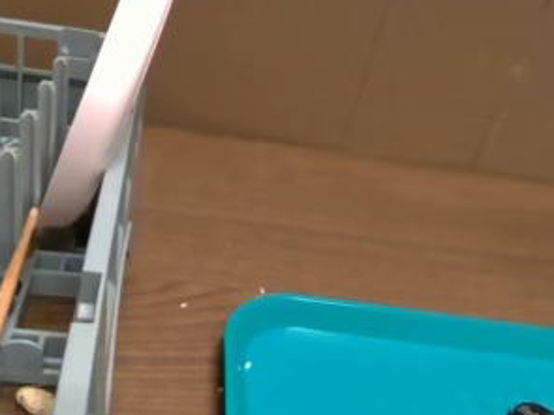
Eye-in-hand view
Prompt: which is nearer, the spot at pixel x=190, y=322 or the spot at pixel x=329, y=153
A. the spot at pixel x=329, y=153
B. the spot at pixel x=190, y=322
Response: B. the spot at pixel x=190, y=322

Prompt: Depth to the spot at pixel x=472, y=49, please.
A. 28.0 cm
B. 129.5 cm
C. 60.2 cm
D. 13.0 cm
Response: C. 60.2 cm

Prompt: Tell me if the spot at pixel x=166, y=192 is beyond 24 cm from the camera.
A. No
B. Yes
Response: B. Yes

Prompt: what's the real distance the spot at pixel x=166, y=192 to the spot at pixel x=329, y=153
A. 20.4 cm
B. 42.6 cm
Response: A. 20.4 cm

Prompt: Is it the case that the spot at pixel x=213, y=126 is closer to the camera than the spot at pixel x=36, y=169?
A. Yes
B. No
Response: B. No

